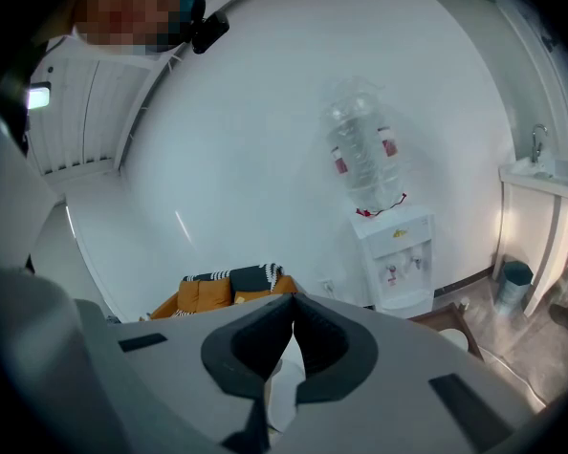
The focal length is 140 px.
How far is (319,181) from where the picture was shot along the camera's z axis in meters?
0.730

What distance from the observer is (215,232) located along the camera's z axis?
45.73 inches

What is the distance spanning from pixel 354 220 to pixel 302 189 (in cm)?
33.5

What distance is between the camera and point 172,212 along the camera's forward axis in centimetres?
131.7

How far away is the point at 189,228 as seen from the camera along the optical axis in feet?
4.211

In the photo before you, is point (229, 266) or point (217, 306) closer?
point (217, 306)

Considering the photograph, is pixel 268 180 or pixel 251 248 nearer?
pixel 268 180

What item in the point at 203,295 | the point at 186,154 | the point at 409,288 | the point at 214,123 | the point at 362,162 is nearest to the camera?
the point at 362,162

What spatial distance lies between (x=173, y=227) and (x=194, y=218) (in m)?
0.461

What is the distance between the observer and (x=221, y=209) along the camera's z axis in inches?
41.38

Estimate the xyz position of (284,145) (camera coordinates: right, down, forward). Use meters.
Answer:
(-0.002, -0.449, 0.728)

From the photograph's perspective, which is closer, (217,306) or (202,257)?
(217,306)

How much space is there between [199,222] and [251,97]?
1060 millimetres

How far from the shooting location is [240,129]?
779mm

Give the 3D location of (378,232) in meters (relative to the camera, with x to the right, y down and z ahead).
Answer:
(0.322, 0.021, 0.435)

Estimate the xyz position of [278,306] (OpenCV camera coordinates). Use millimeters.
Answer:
(-4, 53, 90)

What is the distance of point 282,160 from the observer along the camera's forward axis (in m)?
0.761

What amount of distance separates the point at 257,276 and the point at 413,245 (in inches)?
38.88

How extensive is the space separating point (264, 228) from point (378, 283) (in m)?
0.733

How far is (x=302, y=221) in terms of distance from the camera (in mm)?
850

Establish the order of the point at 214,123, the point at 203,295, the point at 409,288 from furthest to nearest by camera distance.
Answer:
the point at 203,295
the point at 214,123
the point at 409,288

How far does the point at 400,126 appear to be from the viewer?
0.475 metres

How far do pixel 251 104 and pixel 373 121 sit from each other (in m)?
0.711
